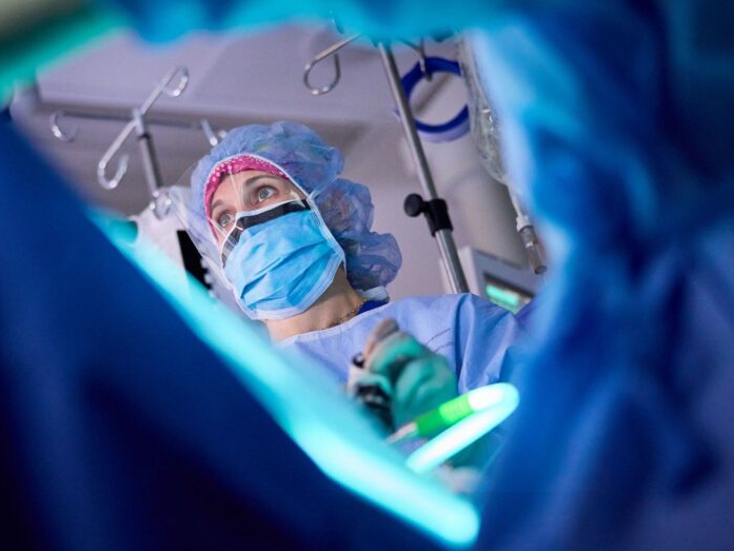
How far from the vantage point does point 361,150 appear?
395 cm

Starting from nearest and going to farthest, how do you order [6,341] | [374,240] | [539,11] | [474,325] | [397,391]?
[6,341]
[539,11]
[397,391]
[474,325]
[374,240]

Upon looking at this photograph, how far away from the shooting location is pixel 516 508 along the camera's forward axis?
1.76ft

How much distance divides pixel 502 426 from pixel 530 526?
0.78 metres

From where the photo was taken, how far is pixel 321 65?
343 cm

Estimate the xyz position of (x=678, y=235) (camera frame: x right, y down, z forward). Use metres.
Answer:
(0.18, -0.02, 0.54)

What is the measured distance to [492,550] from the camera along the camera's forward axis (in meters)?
0.53

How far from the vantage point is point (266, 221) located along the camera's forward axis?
2120mm

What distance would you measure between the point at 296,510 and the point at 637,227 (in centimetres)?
27

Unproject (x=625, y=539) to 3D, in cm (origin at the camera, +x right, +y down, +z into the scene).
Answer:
(14, 14, 49)

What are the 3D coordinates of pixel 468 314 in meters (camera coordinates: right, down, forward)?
(0.21, 0.08, 1.93)

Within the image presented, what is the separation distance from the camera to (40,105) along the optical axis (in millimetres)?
3119

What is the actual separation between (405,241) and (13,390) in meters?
3.34

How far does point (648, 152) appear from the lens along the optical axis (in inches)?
21.4

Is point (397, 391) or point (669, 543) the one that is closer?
point (669, 543)

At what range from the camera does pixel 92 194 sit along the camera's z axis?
387cm

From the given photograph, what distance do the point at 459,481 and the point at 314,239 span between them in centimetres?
140

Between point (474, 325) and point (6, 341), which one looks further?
point (474, 325)

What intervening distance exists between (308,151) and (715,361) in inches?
70.6

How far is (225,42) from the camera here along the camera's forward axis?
9.90 feet

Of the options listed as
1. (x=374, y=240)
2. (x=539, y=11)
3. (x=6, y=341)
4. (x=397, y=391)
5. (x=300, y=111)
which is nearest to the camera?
(x=6, y=341)

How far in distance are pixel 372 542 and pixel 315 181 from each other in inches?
68.5

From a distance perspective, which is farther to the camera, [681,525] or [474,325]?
[474,325]
